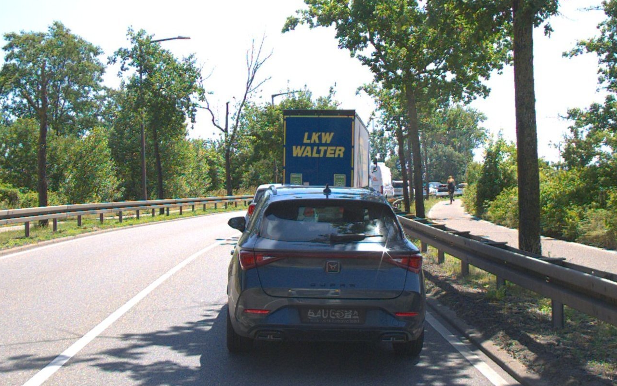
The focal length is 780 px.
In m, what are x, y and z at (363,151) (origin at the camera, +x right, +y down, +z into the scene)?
(2.37, -1.70, 33.71)

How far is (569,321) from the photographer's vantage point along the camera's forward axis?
7.77 m

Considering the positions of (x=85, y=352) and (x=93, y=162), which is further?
(x=93, y=162)

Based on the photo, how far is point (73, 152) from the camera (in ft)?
155

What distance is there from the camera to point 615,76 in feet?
68.8

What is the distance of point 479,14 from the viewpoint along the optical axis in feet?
36.5

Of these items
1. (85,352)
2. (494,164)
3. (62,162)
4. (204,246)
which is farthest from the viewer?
(62,162)

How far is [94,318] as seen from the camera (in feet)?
27.6

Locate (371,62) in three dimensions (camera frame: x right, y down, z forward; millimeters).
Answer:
(1838, -3646, 22831)

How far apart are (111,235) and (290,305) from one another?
53.7 feet

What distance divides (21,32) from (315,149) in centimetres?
4055

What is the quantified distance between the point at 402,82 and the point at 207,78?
2333cm

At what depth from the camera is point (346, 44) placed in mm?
22799

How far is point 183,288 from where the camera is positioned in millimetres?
10997

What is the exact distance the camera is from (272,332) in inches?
231

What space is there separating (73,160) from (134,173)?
17.3 ft

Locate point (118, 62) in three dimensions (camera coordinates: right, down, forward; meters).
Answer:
(-8.43, -5.52, 34.10)

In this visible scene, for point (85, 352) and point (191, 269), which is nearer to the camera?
point (85, 352)

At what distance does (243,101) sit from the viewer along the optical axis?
46429mm

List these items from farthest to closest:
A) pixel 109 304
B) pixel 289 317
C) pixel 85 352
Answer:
1. pixel 109 304
2. pixel 85 352
3. pixel 289 317

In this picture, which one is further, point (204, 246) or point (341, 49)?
point (341, 49)

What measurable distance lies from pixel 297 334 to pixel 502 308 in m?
3.41

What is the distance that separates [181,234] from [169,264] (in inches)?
316
